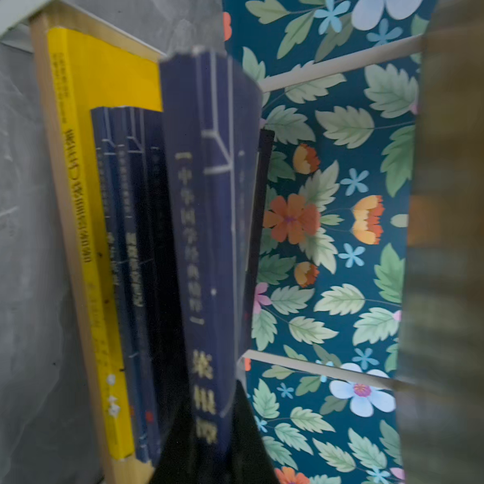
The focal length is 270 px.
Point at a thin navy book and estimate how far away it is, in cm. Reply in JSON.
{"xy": [101, 114], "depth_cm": 12.1}
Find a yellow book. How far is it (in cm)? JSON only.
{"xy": [101, 77], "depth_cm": 12.8}
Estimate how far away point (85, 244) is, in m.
0.134
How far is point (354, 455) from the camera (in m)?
0.451
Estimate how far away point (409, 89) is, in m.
0.309
